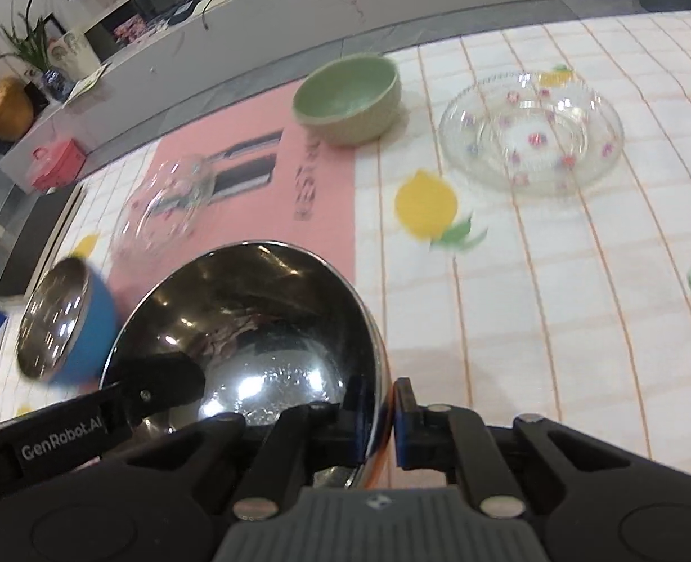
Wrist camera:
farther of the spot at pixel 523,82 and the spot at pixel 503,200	the spot at pixel 523,82
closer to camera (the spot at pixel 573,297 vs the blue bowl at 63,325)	the spot at pixel 573,297
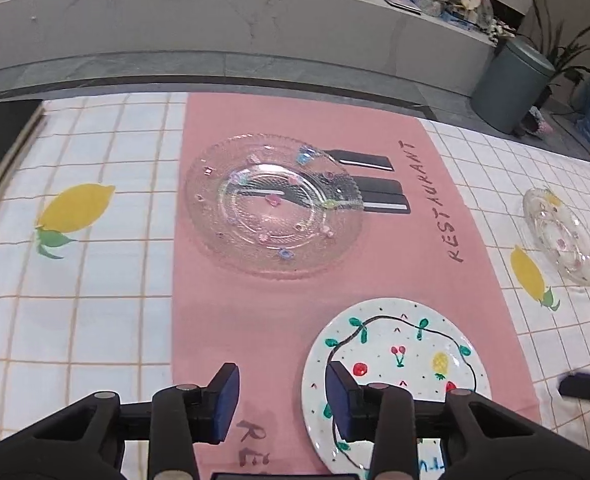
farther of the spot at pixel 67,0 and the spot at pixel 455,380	the spot at pixel 67,0
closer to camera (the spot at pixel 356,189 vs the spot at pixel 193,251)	the spot at pixel 193,251
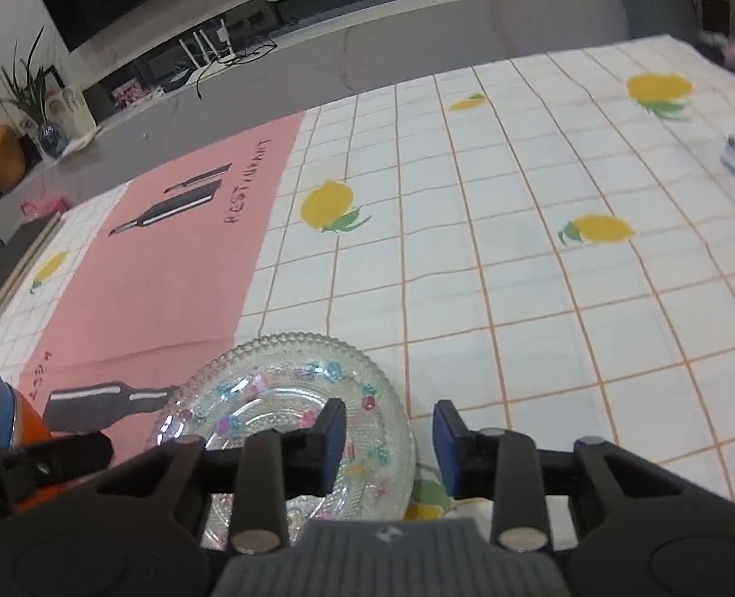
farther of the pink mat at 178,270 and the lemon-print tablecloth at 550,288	the pink mat
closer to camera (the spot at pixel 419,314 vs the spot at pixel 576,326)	the spot at pixel 576,326
